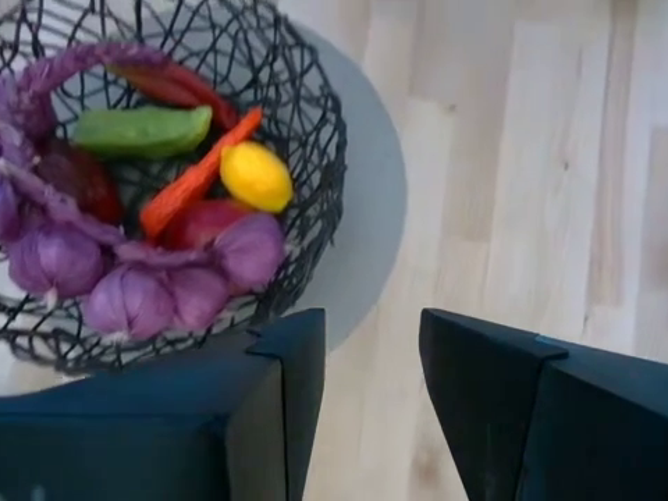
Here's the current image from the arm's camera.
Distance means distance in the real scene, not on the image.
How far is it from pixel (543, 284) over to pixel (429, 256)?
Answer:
About 4.2 inches apart.
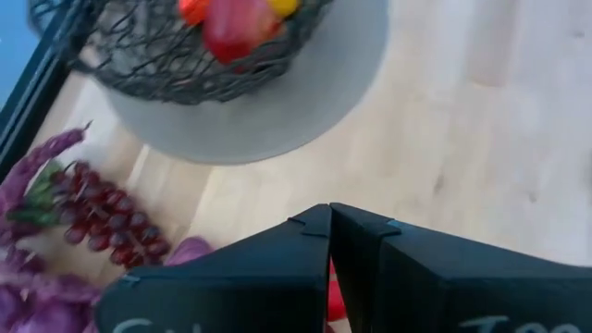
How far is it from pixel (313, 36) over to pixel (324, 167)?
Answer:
About 6.7 inches apart.
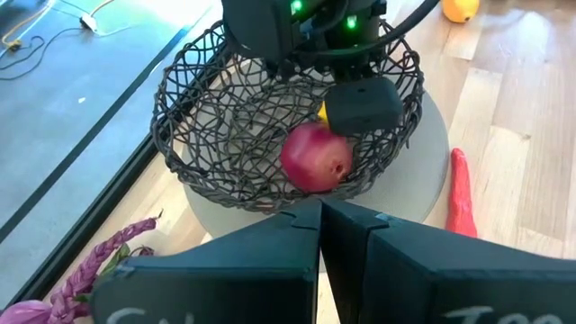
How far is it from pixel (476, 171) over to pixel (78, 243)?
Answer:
About 21.0 inches apart.
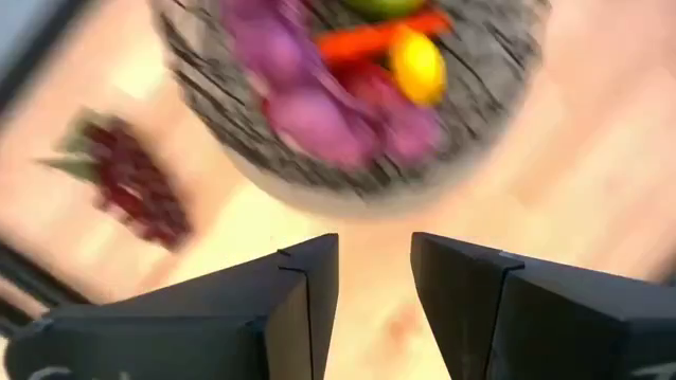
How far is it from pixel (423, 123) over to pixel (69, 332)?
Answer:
About 10.0 inches apart.
